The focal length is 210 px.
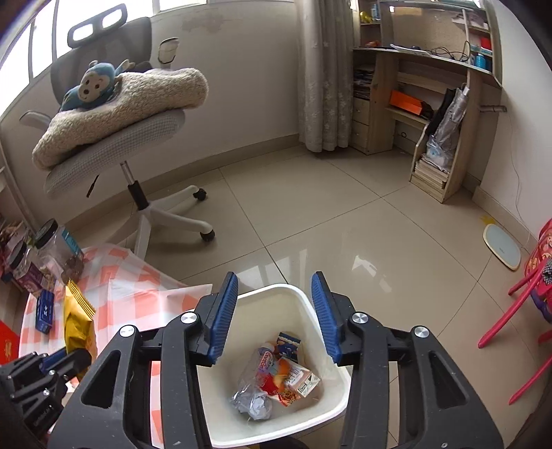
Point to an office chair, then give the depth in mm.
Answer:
(114, 131), 377 mm

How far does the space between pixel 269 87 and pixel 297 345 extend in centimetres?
132.7

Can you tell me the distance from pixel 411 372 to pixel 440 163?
1.127 m

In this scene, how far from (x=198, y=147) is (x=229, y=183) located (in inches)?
12.94

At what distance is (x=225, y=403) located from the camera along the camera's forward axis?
30.5 centimetres

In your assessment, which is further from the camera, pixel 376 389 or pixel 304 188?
pixel 304 188

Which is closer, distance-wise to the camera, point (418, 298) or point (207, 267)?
point (418, 298)

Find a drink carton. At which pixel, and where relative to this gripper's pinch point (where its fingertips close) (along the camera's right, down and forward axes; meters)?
[300,380], offset (0.050, 0.281, 0.222)

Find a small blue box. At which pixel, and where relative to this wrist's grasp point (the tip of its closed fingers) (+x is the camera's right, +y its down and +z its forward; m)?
[289,342], offset (0.027, 0.215, 0.281)

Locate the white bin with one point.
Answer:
(331,411)

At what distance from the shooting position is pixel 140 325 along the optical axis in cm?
28.6

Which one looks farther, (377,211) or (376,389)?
(377,211)

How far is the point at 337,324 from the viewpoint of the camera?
0.075 metres

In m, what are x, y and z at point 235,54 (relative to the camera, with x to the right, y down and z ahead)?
(-0.232, -0.981, 0.907)

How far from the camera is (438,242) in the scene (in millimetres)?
675

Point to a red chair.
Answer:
(518, 304)

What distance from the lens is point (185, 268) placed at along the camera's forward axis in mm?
716

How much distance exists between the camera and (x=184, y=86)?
0.424 metres

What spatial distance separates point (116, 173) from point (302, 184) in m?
1.115

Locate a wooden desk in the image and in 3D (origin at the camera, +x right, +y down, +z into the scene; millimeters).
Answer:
(431,97), at (950, -784, 852)

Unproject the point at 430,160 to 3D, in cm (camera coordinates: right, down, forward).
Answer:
(79.2, -33.3, 84.3)

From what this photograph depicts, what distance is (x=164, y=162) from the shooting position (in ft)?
3.705

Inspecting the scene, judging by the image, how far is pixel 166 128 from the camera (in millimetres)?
450
